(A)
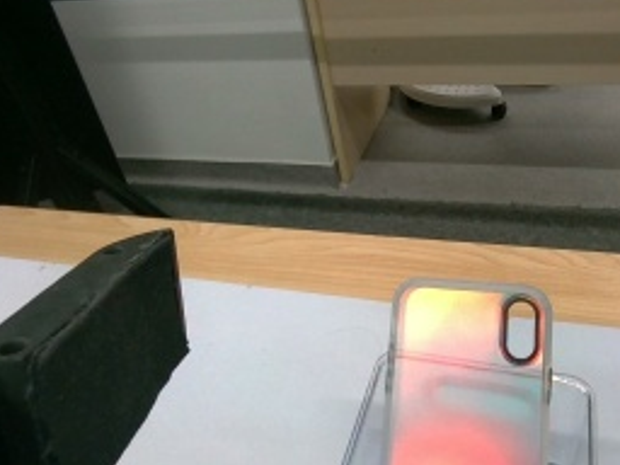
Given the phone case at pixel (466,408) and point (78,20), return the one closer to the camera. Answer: the phone case at pixel (466,408)
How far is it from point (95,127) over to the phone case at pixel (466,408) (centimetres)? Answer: 149.0 centimetres
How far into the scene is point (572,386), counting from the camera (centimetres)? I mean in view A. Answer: 22.3 centimetres
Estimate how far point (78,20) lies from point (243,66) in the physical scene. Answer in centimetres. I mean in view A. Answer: 52.8 centimetres
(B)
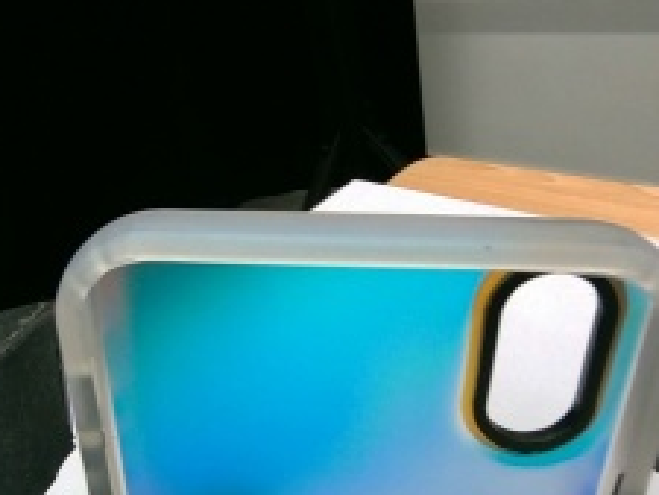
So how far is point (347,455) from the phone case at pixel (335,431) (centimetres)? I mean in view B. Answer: 0.4 centimetres
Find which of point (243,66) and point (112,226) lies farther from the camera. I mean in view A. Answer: point (243,66)
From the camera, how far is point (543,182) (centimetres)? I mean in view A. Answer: 148.9 centimetres
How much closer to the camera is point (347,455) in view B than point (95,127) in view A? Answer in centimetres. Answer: 144.6 centimetres
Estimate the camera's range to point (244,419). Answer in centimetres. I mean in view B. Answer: 7.3 centimetres
